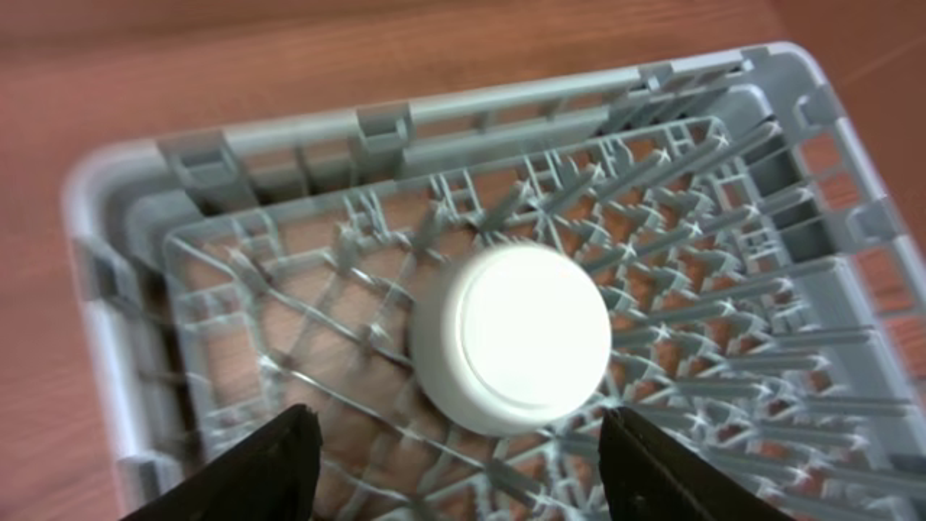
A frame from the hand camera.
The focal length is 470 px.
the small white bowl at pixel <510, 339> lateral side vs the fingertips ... Right.
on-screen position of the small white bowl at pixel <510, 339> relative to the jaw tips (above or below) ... Above.
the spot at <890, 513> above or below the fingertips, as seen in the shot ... Below.
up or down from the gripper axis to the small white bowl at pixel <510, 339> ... Down.
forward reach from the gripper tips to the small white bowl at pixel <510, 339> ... 13.1 centimeters.
